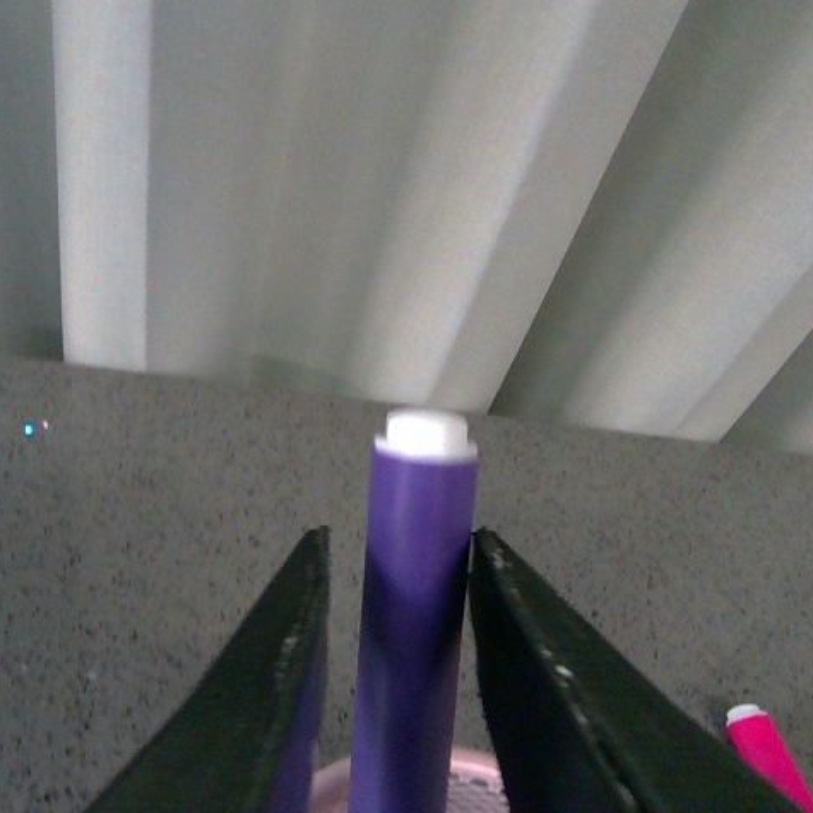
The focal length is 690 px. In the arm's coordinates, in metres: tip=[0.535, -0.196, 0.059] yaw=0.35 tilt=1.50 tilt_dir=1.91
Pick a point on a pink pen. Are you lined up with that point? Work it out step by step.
Pink pen: pixel (752, 731)
Spot straight below the gripper: (391, 556)
Error right in the image ≈ 0.183 m
Error up in the image ≈ 0.074 m, ignoring height (the point only appears below the landing spot because of the viewpoint)
Image right, in the arm's axes = (cos(yaw), sin(yaw)) = (cos(0.35), sin(0.35)) = (0.939, 0.343)
Image up, in the arm's axes = (-sin(yaw), cos(yaw)) = (-0.343, 0.939)
Move = error right · image right + error up · image up = 0.183 · (0.939, 0.343) + 0.074 · (-0.343, 0.939) = (0.146, 0.132) m
Goal = tip + move = (0.535, -0.196) + (0.146, 0.132) = (0.681, -0.064) m
Distance to move = √(0.146² + 0.132²) = 0.197 m
Lined up (within 0.02 m)? 0.197 ≥ 0.02, so no
